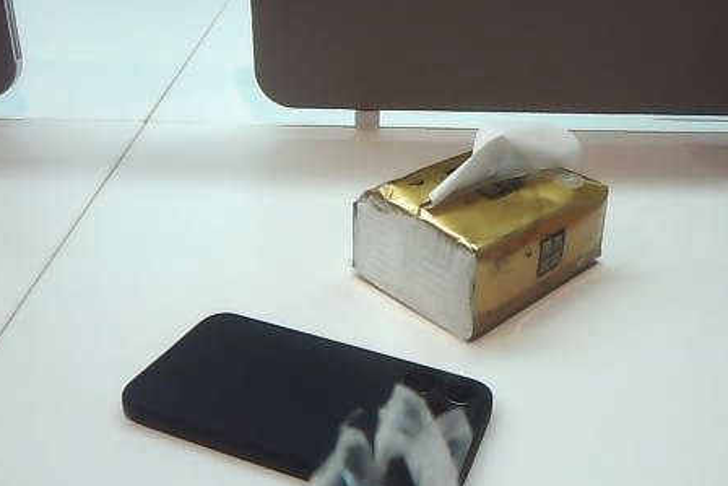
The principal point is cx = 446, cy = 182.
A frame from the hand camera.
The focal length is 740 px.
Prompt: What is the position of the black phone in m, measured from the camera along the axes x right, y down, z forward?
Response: (-0.090, 0.098, 0.346)

